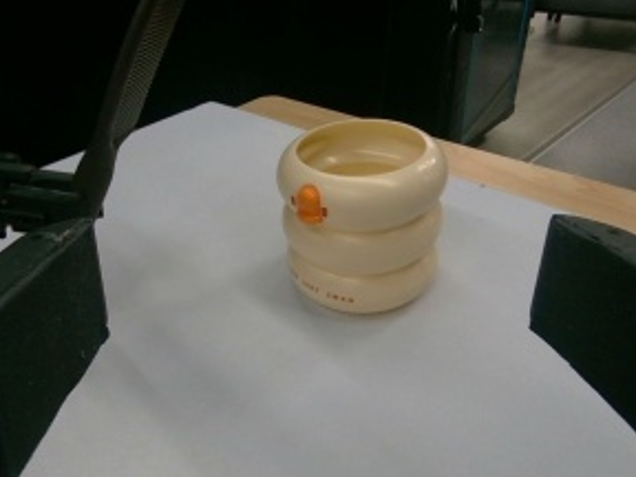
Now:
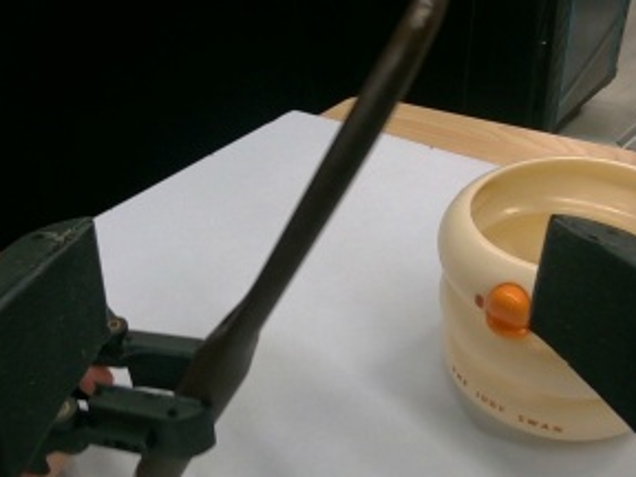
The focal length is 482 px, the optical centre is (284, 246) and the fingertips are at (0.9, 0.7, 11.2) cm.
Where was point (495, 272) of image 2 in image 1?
[302, 180]
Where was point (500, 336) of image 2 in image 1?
[306, 224]
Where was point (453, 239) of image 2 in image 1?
[283, 166]
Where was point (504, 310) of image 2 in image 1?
[306, 202]
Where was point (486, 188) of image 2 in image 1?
[314, 138]
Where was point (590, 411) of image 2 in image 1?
[372, 285]
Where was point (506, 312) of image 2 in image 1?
[307, 204]
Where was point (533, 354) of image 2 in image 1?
[328, 238]
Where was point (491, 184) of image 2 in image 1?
[317, 135]
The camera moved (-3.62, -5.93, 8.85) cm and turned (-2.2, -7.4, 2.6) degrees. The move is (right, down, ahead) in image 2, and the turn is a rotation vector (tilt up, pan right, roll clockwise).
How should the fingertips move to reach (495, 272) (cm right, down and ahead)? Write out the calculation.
Same point in image 1: (302, 180)
Lens distortion: small
Corrected for the turn = (302, 180) rotated by (2.2, 7.4, -2.6) degrees = (362, 158)
Parallax in x = 362 - 495 = -133 px
Pixels from centre = 362 - 284 = 78 px
Depth = (focal length * move right - pixels from centre * move ahead) / parallax = (482 * (-3.62) - 78 * 8.85) / (-133) = (-1744.84 - 690.3) / (-133) = -2435.14 / (-133) = 18.3 cm
Right of the camera = (x - centre x) * depth / focal length = (495 - 284) * 18.3 / 482 = 8.0 cm
Down from the camera = (y - centre y) * depth / focal length = (272 - 246) * 18.3 / 482 = 1.0 cm
From the fingertips = (right, down, depth) - fingertips = (8.0, 1.0, 18.3) - (0.9, 0.7, 11.2) = (7.1, 0.3, 7.1) cm
Would closing now pinch that exact spot? no
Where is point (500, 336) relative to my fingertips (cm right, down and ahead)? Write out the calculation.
Same point in image 1: (306, 224)
Lens distortion: small
Corrected for the turn = (306, 224) rotated by (2.2, 7.4, -2.6) degrees = (368, 203)
Parallax in y = 203 - 336 = -133 px
Pixels from centre = 203 - 246 = -43 px
Depth = (focal length * move down - pixels from centre * move ahead) / parallax = (482 * (-5.93) - (-43) * 8.85) / (-133) = (-2858.26 - (-380.55)) / (-133) = -2477.71 / (-133) = 18.6 cm
Right of the camera = (x - centre x) * depth / focal length = (500 - 284) * 18.6 / 482 = 8.3 cm
Down from the camera = (y - centre y) * depth / focal length = (336 - 246) * 18.6 / 482 = 3.5 cm
From the fingertips = (right, down, depth) - fingertips = (8.3, 3.5, 18.6) - (0.9, 0.7, 11.2) = (7.4, 2.8, 7.4) cm
Would closing now pinch that exact spot? no
